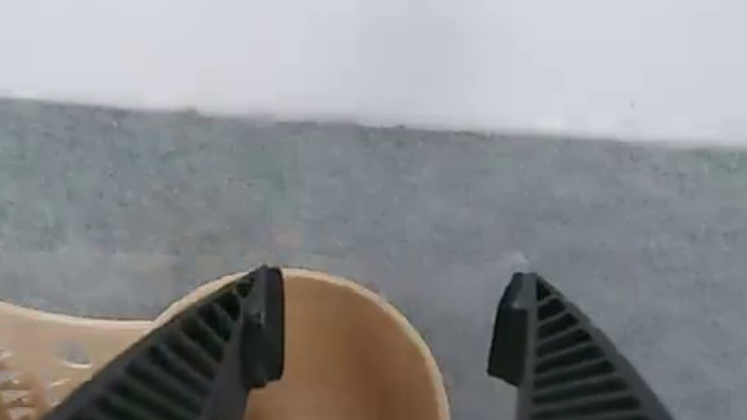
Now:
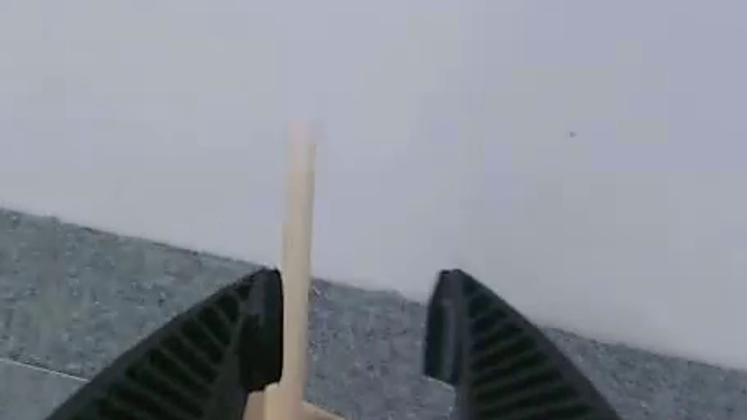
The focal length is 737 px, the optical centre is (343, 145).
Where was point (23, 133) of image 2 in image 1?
out of view
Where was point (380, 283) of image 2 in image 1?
[178, 109]
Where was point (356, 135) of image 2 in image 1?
out of view
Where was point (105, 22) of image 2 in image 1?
out of view
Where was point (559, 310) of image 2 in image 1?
[343, 108]
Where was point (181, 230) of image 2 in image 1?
out of view
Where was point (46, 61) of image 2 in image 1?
out of view
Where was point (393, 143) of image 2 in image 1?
out of view
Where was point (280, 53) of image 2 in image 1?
out of view
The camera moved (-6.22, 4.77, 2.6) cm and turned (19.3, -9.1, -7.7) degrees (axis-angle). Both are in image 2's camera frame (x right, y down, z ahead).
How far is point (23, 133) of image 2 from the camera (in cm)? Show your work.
In image 1: out of view, so can't triangulate
Depth by eye ≈ 45.6 cm
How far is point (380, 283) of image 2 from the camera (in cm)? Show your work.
In image 1: (178, 109)
Lens distortion: small
With the camera's turn undone = (178, 109) rotated by (-19.3, 9.1, 7.7) degrees = (284, 346)
Parallax in x = 284 − 380 = -96 px
Pixels from centre = 284 − 343 = -59 px
Depth = (focal length × move right − pixels from centre × move ahead) / parallax = (737 × (-6.22) − (-59) × 2.6) / (-96) = (-4584.14 − (-153.4)) / (-96) = -4430.74 / (-96) = 46.2 cm
